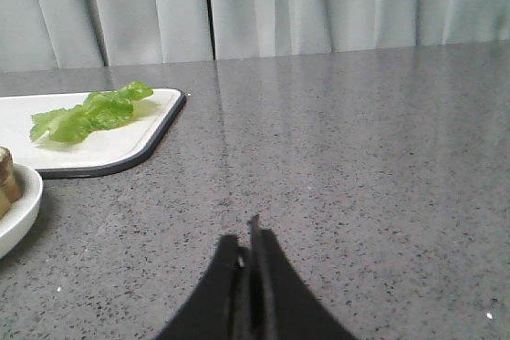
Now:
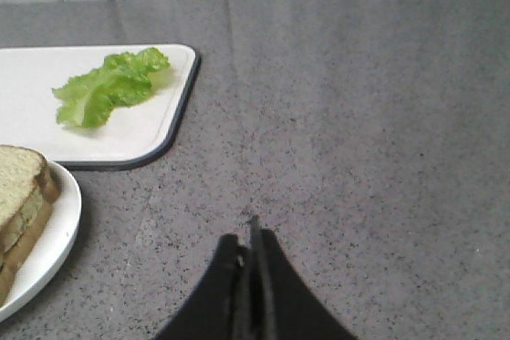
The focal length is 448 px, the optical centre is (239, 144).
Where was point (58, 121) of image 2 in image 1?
[33, 140]
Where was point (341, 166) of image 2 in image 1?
[327, 165]
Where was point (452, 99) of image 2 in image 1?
[438, 115]
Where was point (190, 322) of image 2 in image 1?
on the gripper
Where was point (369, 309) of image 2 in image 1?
[363, 276]
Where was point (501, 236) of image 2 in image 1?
[506, 211]
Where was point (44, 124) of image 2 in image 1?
[18, 144]
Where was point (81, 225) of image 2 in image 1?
[40, 218]
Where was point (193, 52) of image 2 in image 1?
[179, 92]
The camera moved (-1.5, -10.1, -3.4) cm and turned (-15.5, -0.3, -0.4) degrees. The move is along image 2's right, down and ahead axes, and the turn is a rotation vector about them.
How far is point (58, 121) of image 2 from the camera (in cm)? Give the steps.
Match in image 1: (33, 140)
Lens distortion: small
Without the rotation = (33, 140) rotated by (15.5, 0.3, 0.4) degrees = (28, 14)
Parallax in y = 14 - 121 = -107 px
Pixels from centre = 14 - 144 = -130 px
Depth = (focal length * move down - pixels from centre * move ahead) / parallax = (448 * (-10.1) - (-130) * (-3.4)) / (-107) = (-4524.8 - 442) / (-107) = -4966.8 / (-107) = 46.4 cm
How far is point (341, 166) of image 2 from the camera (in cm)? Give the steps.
Match in image 1: (327, 165)
Lens distortion: small
Without the rotation = (327, 165) rotated by (15.5, 0.3, 0.4) degrees = (332, 43)
Parallax in y = 43 - 166 = -123 px
Pixels from centre = 43 - 144 = -101 px
Depth = (focal length * move down - pixels from centre * move ahead) / parallax = (448 * (-10.1) - (-101) * (-3.4)) / (-123) = (-4524.8 - 343.4) / (-123) = -4868.2 / (-123) = 39.6 cm
